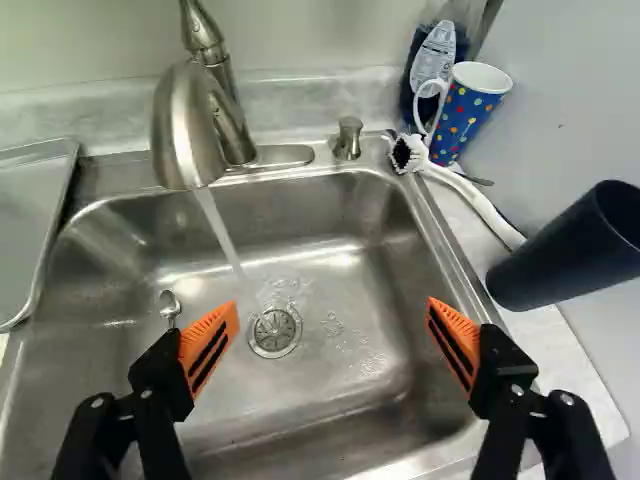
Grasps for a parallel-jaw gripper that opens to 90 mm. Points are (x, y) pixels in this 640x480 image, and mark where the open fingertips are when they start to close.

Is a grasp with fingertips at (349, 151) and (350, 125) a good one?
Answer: Yes

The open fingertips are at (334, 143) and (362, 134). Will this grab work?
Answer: Yes

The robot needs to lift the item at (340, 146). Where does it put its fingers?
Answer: [[330, 136], [366, 140]]

